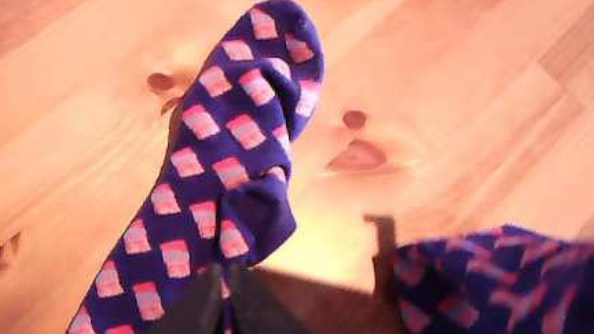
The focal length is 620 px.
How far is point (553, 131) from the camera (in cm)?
42.8
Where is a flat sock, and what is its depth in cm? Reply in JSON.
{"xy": [215, 183], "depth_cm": 35.8}
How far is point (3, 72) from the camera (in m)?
0.39
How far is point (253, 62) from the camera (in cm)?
37.3
